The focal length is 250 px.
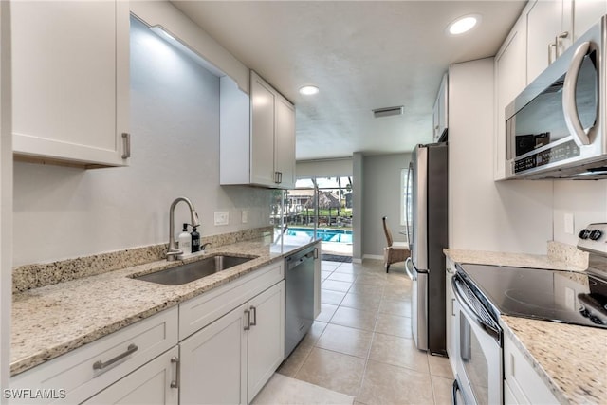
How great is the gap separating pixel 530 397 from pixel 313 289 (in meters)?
1.88

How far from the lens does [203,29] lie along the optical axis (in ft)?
5.43

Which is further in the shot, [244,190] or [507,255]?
[244,190]

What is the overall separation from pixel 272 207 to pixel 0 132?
2673mm

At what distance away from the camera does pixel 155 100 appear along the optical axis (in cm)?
161

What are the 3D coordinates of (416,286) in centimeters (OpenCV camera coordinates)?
(99, 74, 217)

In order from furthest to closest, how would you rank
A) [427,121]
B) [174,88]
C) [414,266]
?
[427,121]
[414,266]
[174,88]

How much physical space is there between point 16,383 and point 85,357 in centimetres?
14

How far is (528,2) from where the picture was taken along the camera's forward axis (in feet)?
4.51

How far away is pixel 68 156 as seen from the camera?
938mm

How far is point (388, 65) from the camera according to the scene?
204cm

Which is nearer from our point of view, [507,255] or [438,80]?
[507,255]

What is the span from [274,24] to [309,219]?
539cm

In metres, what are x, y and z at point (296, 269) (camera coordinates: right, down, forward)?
(-0.06, 0.57, 2.08)

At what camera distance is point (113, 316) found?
815 millimetres

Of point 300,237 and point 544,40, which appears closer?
point 544,40

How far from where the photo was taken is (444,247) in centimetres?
206

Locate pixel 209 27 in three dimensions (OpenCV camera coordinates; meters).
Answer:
(-0.62, -1.15, 1.63)

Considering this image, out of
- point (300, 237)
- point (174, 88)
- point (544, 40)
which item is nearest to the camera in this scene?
point (544, 40)

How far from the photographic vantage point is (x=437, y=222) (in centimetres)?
206

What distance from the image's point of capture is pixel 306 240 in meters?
2.58

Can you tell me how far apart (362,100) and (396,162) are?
10.8 feet

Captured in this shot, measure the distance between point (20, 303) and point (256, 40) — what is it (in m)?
1.86
